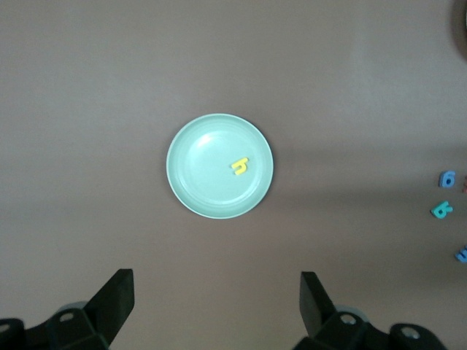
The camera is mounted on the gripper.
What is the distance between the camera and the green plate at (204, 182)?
55.8 cm

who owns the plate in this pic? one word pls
Unknown

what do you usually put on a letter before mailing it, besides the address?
A postage stamp

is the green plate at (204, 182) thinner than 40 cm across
Yes

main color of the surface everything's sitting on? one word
Grey

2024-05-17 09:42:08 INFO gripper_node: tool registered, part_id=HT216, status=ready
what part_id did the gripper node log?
The logged part_id is HT216.

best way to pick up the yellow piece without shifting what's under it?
Pinch its edges, lift straight up

